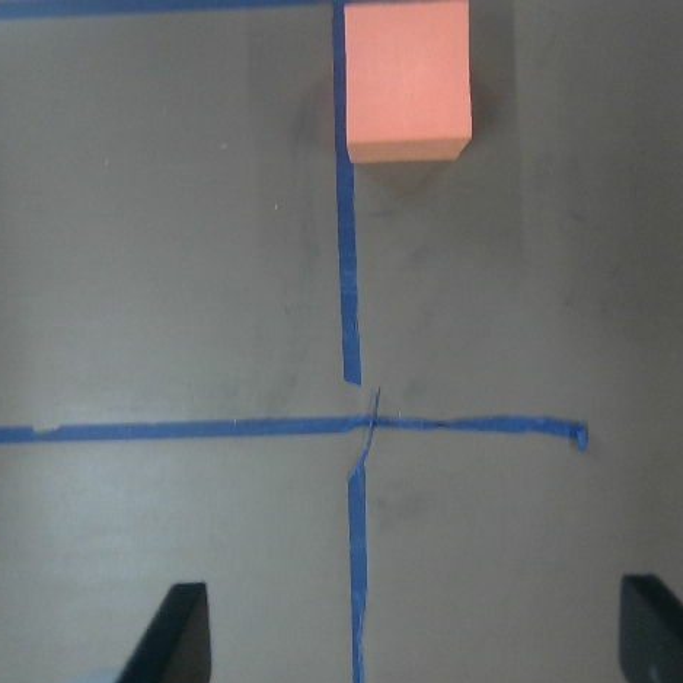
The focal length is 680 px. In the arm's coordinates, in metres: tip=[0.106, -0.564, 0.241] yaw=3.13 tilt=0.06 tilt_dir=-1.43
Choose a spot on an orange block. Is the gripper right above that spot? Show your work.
Orange block: pixel (407, 47)
Going straight down, the gripper lands at: (388, 434)
Offset right in the picture ~ 0.011 m
Offset up in the picture ~ 0.194 m
Picture right, in the arm's axes = (cos(yaw), sin(yaw)) = (cos(3.13), sin(3.13)) = (-1.000, 0.012)
Picture up, in the arm's axes = (-sin(yaw), cos(yaw)) = (-0.012, -1.000)
Move = offset right * picture right + offset up * picture up = 0.011 * (-1.000, 0.012) + 0.194 * (-0.012, -1.000) = (-0.013, -0.194) m
Goal = tip + move = (0.106, -0.564) + (-0.013, -0.194) = (0.093, -0.758) m
Length of the move = sqrt((-0.013)**2 + (-0.194)**2) = 0.194 m
Lined up (within 0.02 m)? 0.194 >= 0.02, so no
